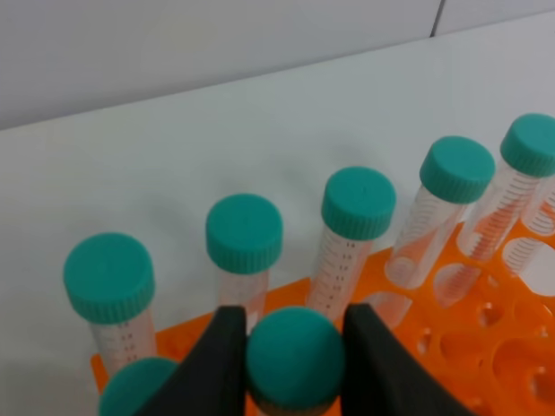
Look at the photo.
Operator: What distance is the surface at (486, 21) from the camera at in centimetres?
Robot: Approximately 47.0 cm.
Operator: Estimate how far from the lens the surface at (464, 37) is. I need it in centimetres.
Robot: Approximately 45.8 cm.
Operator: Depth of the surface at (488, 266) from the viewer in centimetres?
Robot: Approximately 22.9 cm.
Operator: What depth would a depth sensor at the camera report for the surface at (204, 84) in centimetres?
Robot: Approximately 38.4 cm.
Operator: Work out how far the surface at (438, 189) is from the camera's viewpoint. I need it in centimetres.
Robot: Approximately 17.3 cm.
